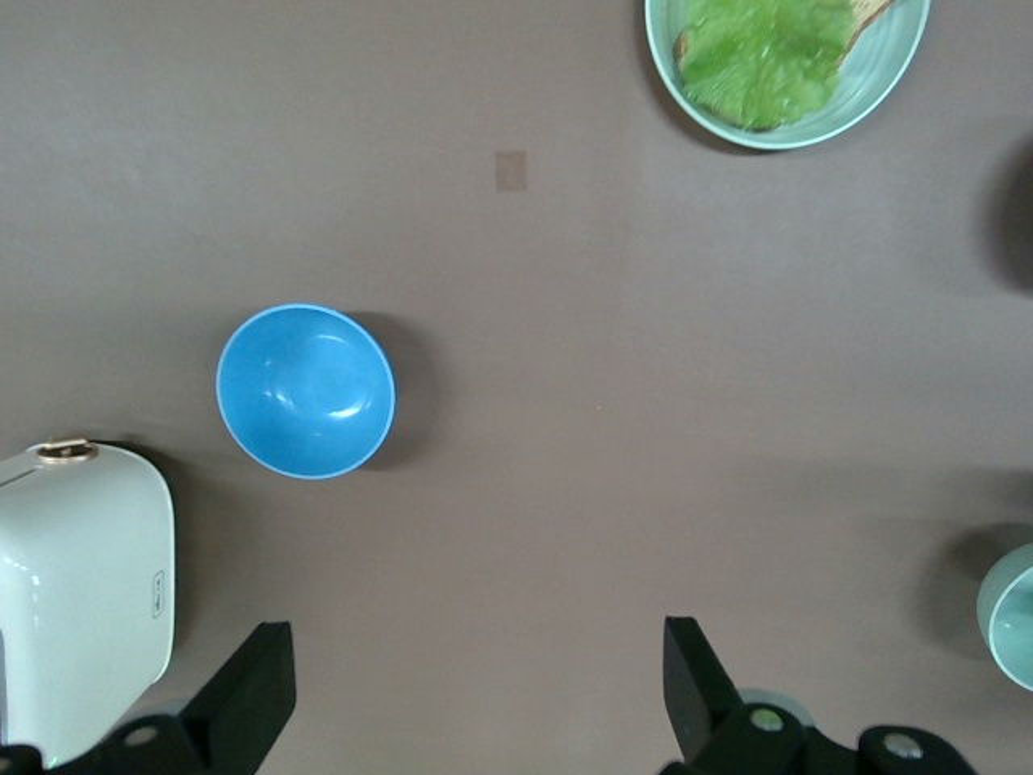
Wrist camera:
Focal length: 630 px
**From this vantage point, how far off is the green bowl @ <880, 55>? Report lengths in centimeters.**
About 45.0 centimeters.

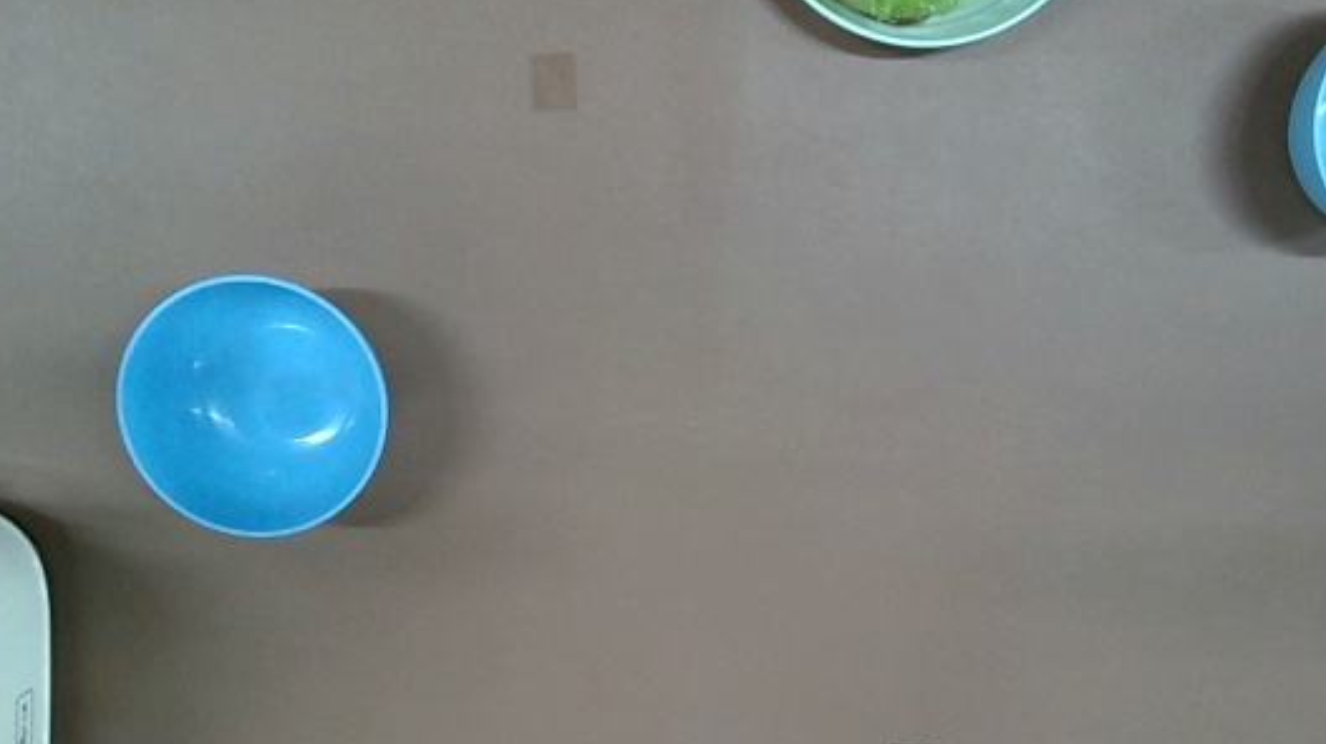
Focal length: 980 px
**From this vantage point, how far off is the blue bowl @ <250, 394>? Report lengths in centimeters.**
About 53.5 centimeters.

